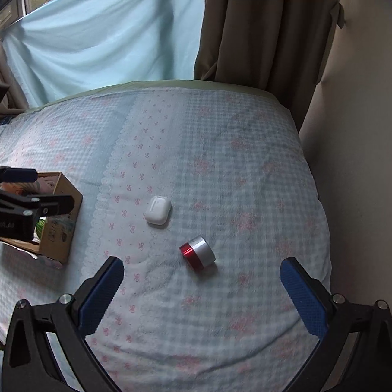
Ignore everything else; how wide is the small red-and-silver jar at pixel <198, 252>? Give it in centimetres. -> 4.3
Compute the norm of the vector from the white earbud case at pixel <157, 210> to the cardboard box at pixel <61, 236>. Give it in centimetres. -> 21.6
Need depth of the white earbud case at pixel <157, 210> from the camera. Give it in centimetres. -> 35.0
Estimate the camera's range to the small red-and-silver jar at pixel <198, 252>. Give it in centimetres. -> 28.6
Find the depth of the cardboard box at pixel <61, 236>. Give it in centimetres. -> 29.3
